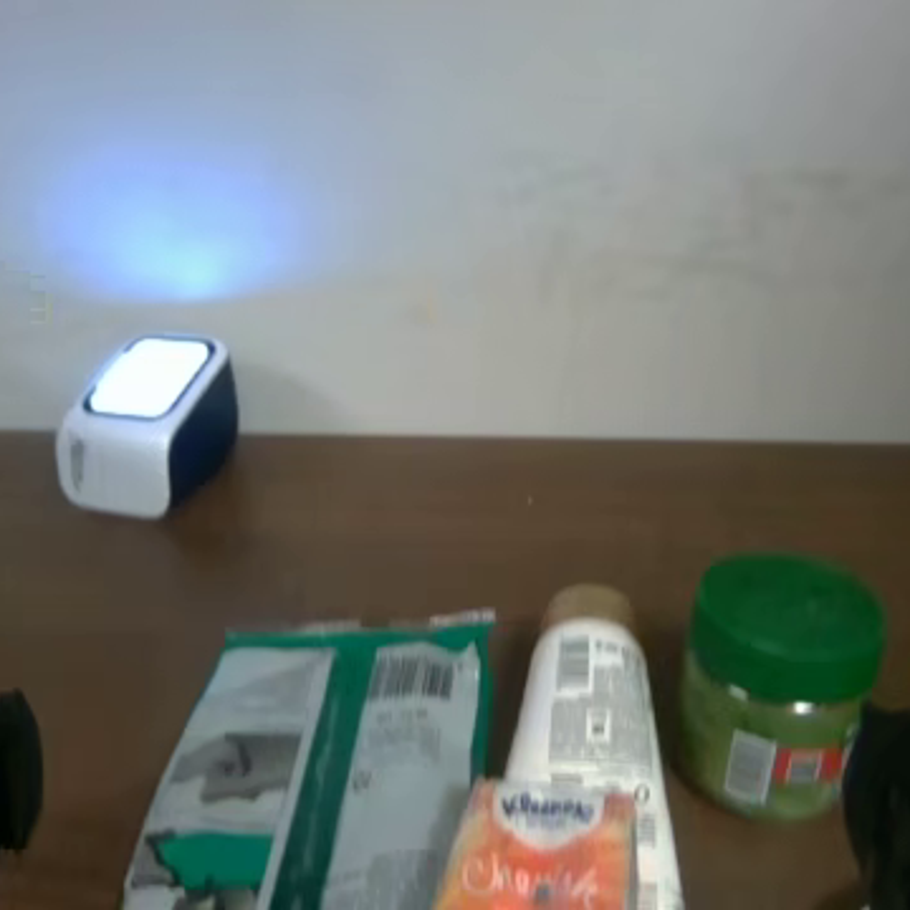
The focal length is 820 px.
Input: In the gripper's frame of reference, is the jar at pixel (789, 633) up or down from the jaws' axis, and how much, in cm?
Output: 10.5 cm down
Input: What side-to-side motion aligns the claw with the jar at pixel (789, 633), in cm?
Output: 12.8 cm right
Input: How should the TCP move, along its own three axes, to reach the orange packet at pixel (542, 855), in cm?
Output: 3.6 cm right / 14.0 cm down / 10.1 cm forward
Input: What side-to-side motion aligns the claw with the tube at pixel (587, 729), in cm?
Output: 6.2 cm right
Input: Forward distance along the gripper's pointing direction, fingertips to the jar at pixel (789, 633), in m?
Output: around 0.163 m
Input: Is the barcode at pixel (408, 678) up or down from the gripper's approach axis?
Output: down
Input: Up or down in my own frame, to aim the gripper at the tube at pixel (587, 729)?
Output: down
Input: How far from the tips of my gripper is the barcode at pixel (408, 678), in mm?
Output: around 274 mm
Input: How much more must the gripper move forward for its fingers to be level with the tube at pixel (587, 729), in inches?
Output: around 6.5 in
